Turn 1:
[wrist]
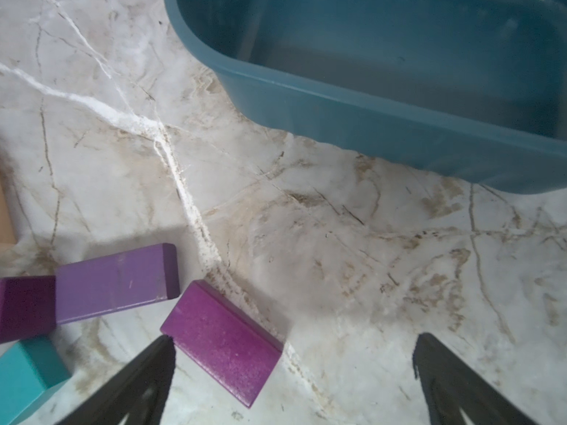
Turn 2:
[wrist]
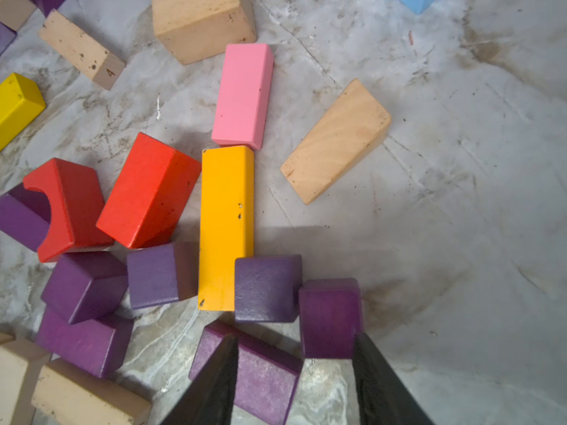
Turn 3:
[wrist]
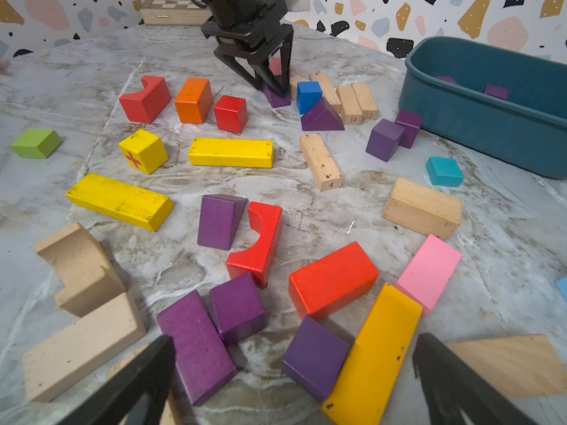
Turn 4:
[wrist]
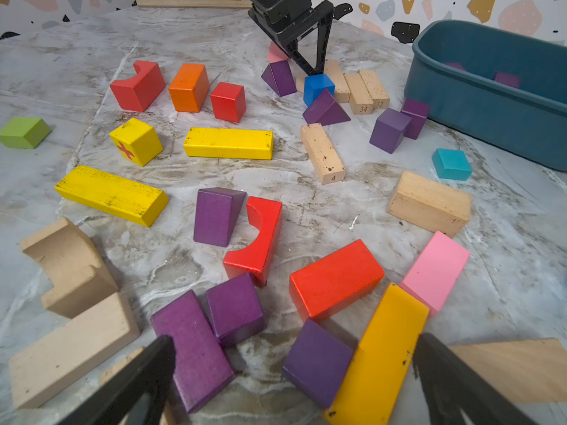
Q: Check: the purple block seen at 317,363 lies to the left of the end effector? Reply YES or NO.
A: NO
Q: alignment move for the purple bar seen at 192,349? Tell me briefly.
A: Shift it 6.2 centimeters to the left and 4.8 centimeters down.
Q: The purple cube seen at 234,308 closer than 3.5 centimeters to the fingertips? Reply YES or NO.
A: NO
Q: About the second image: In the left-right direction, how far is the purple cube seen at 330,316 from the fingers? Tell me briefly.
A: Close to 1.5 centimeters to the right.
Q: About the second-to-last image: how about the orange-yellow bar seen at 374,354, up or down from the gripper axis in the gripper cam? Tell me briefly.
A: Down, as the camera sees it.
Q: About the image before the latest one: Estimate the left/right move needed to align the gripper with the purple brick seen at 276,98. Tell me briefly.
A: I'd say 3.1 centimeters to the left.
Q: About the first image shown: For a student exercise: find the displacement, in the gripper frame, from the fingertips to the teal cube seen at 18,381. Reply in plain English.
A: 14.5 centimeters to the left, 4.5 centimeters down and 1.3 centimeters forward in the gripper frame.
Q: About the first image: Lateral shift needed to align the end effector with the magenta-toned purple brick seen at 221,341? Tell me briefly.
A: It comes to 4.0 centimeters to the left.
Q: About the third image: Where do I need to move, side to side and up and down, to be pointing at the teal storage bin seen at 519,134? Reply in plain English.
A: 24.3 centimeters to the right and 3.3 centimeters up to line up with the teal storage bin seen at 519,134.
